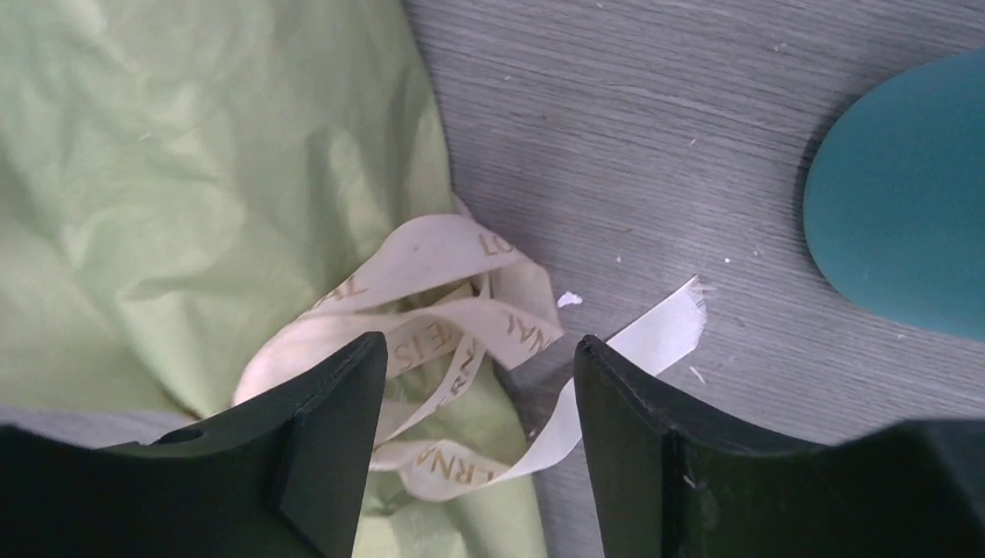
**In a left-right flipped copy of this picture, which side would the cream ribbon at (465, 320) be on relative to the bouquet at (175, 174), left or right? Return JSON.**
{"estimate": "left"}

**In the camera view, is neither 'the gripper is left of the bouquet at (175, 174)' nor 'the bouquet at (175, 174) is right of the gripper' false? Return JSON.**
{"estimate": "no"}

